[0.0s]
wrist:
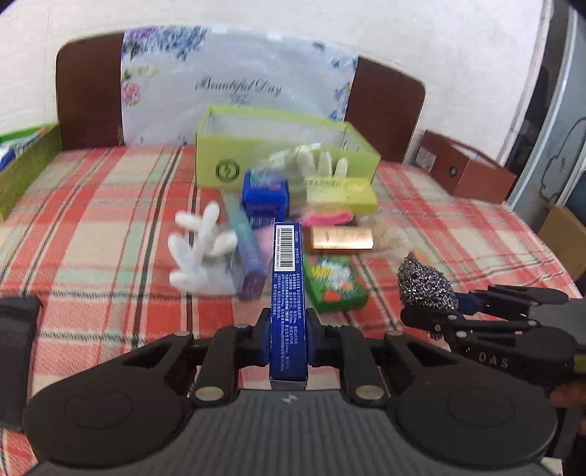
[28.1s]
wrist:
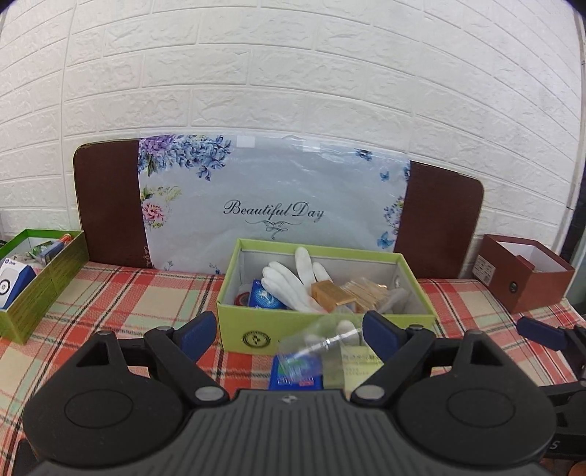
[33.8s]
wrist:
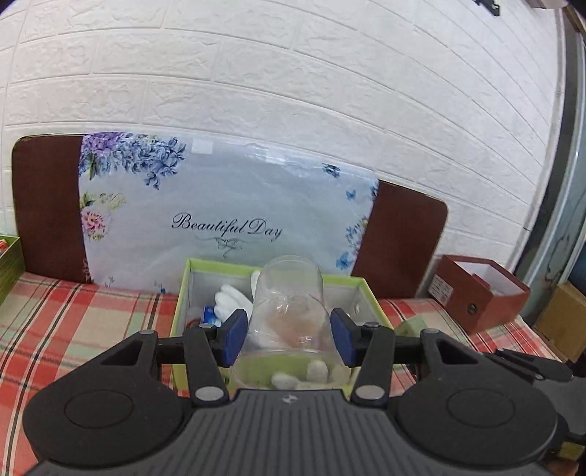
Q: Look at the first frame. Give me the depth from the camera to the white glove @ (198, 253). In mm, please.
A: 246 millimeters
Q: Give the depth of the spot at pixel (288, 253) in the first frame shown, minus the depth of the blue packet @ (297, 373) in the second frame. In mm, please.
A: -104 millimeters
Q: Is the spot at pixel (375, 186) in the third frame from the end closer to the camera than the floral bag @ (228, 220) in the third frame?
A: nope
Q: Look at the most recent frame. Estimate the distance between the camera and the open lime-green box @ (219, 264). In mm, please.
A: 375 millimeters
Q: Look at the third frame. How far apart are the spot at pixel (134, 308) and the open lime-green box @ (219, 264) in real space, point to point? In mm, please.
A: 157 millimeters
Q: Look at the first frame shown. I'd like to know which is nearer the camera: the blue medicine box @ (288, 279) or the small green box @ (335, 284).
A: the blue medicine box
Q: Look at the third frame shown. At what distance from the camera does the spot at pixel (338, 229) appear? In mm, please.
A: 457 millimeters
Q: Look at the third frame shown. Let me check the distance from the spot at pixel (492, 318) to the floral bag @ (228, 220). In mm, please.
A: 606 millimeters
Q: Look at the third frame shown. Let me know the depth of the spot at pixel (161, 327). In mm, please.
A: 350 millimeters
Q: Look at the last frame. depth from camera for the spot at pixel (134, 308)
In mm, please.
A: 364 millimeters
